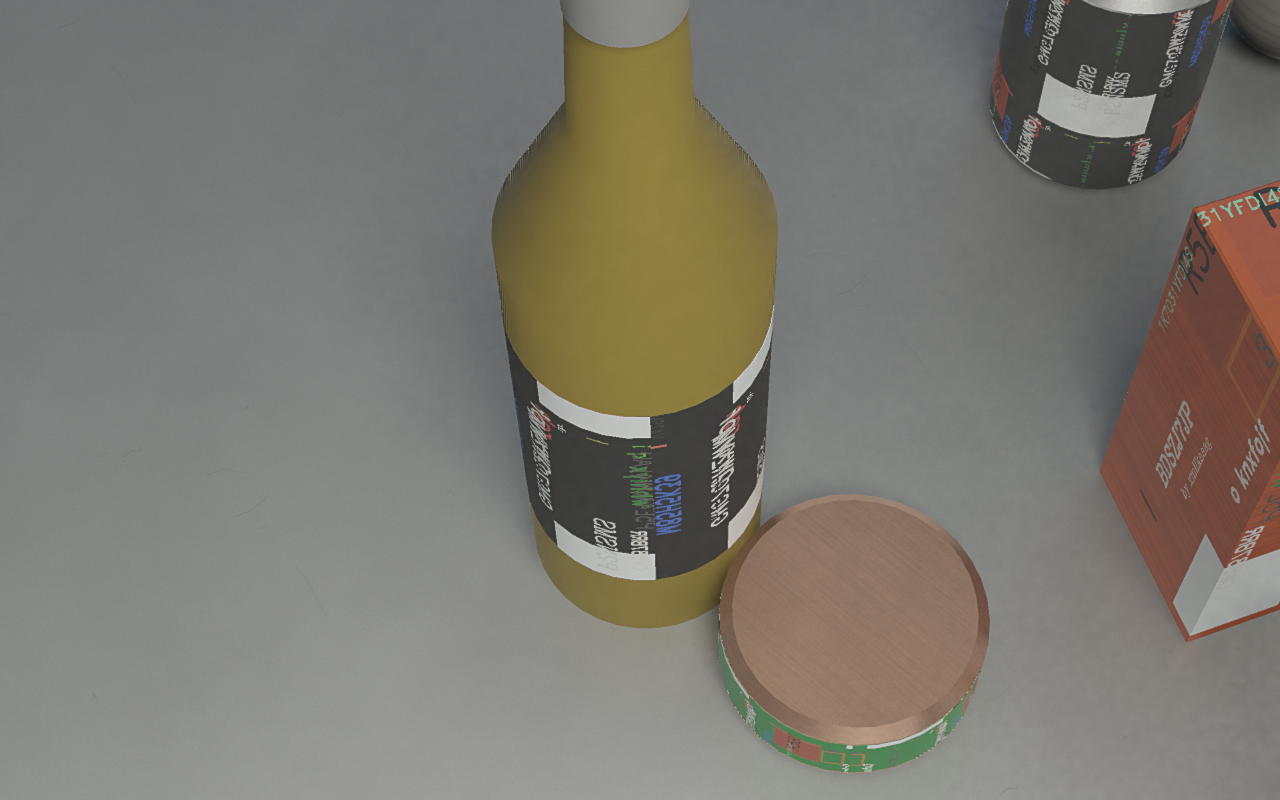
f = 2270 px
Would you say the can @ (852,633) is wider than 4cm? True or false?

true

